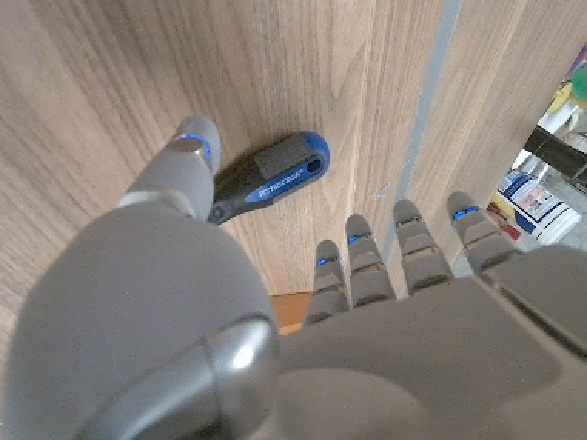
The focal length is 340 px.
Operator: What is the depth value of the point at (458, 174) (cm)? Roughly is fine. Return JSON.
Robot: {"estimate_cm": 46}
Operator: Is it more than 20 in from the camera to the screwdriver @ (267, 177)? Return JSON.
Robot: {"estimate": false}
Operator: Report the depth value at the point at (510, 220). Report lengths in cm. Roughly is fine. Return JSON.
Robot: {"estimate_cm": 95}
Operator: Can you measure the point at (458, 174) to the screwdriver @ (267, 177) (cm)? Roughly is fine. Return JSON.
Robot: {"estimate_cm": 34}
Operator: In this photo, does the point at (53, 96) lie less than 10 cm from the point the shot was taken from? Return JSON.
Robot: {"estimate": false}
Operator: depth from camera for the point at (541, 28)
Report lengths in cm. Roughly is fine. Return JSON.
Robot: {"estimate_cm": 33}
